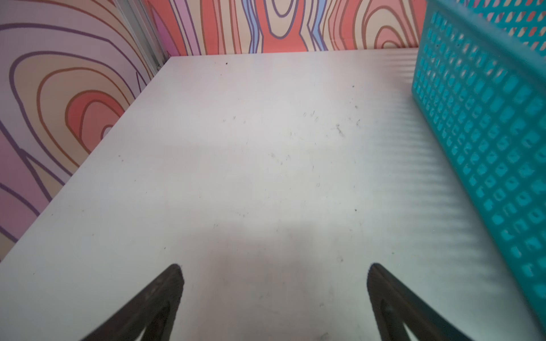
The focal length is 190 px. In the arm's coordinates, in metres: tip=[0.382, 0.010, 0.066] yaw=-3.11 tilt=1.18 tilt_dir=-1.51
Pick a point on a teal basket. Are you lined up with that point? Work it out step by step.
Teal basket: pixel (478, 90)
Going straight down, the gripper lands at: (277, 297)
Error right in the picture ~ 0.159 m
Error up in the picture ~ 0.111 m
Picture right, in the arm's axes = (cos(yaw), sin(yaw)) = (cos(-3.11), sin(-3.11)) = (-1.000, -0.032)
Picture up, in the arm's axes = (-sin(yaw), cos(yaw)) = (0.032, -1.000)
Move = error right * picture right + error up * picture up = 0.159 * (-1.000, -0.032) + 0.111 * (0.032, -1.000) = (-0.155, -0.116) m
New position = tip + move = (0.382, 0.010) + (-0.155, -0.116) = (0.227, -0.106) m
Distance to move = sqrt((-0.155)**2 + (-0.116)**2) = 0.194 m
Lined up (within 0.02 m)? 0.194 >= 0.02, so no
